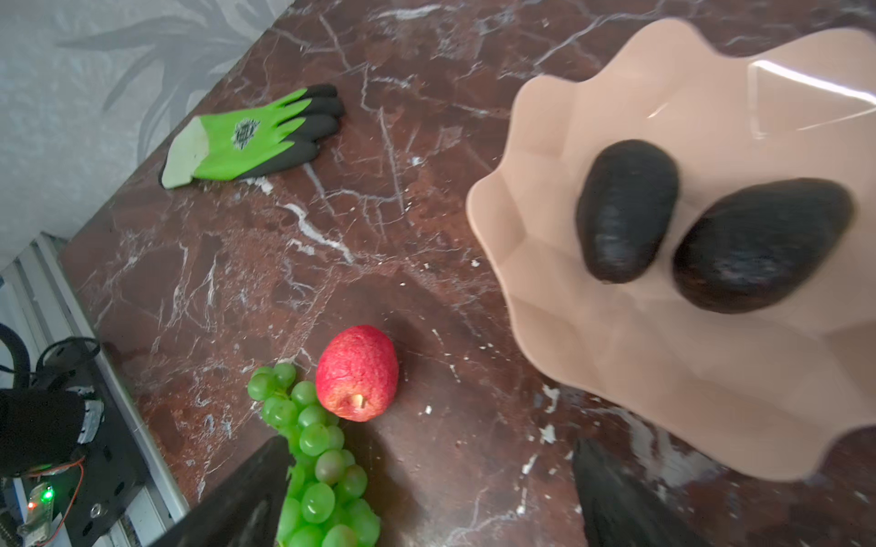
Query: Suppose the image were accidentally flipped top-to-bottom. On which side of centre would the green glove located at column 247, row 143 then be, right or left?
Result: left
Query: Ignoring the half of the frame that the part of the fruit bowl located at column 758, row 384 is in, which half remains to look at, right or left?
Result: left
